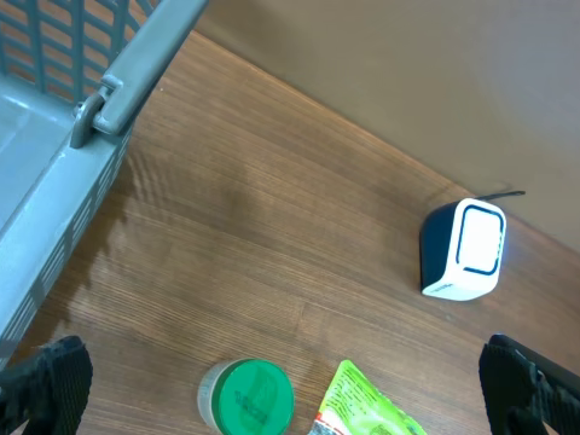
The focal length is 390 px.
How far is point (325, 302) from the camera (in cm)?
46.7
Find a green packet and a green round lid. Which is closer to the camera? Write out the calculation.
Green packet: pixel (357, 411), depth: about 41.4 cm
Green round lid: pixel (253, 398), depth: about 32.0 cm
Depths: 32.0 < 41.4
Closer: green round lid
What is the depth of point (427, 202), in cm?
58.7
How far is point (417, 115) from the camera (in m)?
0.534
